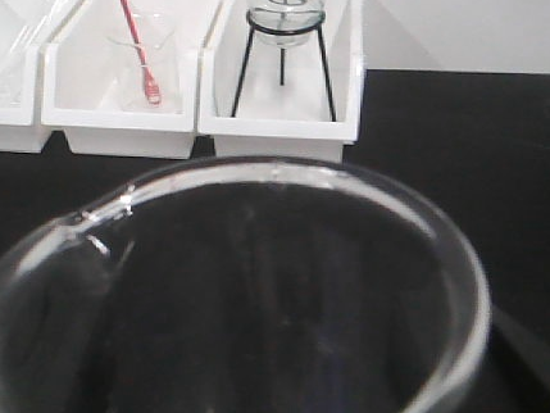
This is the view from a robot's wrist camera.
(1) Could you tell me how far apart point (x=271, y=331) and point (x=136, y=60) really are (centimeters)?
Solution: roughly 64.6 cm
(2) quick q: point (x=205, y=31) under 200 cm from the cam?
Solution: yes
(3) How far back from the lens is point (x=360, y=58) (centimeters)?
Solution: Its depth is about 59.3 cm.
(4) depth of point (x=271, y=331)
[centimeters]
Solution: About 12.1 cm.
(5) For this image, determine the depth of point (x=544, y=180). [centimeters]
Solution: It's 63.3 cm away.
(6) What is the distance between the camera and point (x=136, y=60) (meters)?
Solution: 0.717 m from the camera.
